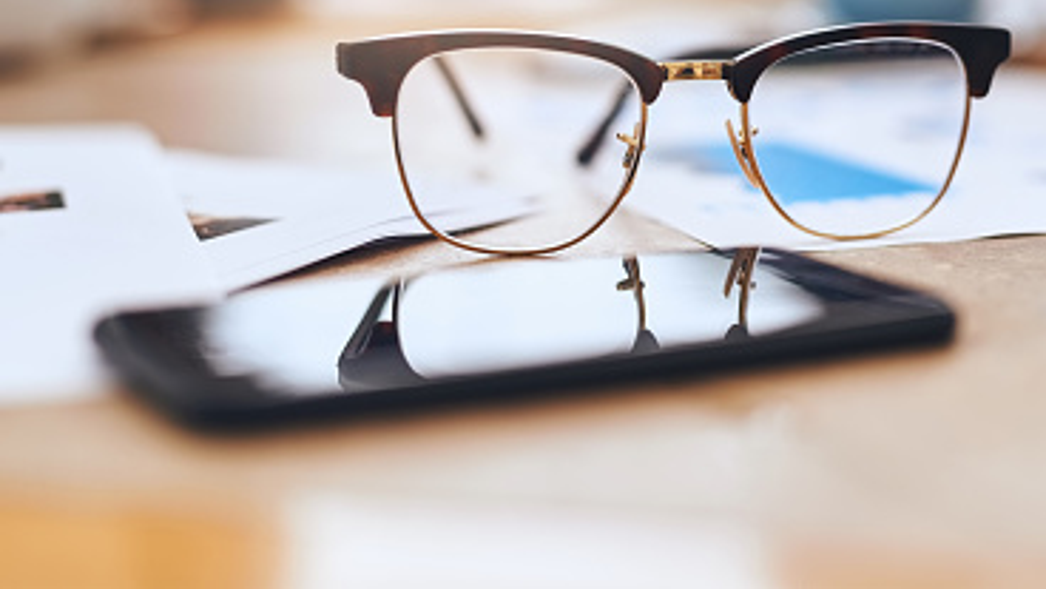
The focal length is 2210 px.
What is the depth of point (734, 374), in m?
0.327
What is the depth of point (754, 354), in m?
0.328
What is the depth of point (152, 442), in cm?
30.2
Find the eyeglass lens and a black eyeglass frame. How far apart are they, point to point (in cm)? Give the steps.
Eyeglass lens: at (518, 138), depth ≈ 52.2 cm
Black eyeglass frame: at (649, 83), depth ≈ 41.6 cm
Gap in the image plane ≈ 3.6 cm
Depth gap = 52.2 − 41.6 = 10.6 cm
Straight-line distance = √(gap in the image plane² + depth gap²) = √(3.6² + 10.6²) = 11.2 cm
